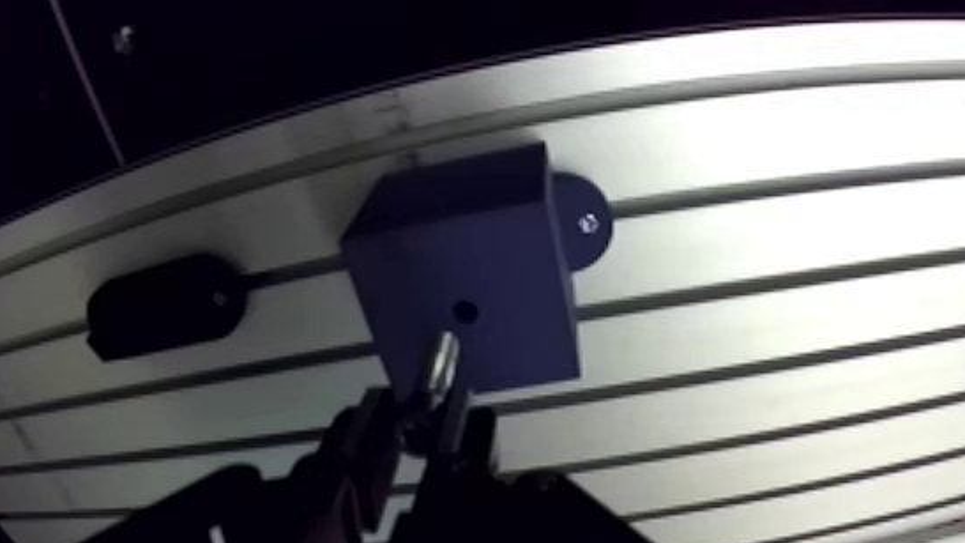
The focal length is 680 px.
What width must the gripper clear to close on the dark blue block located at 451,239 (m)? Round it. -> 0.08 m.
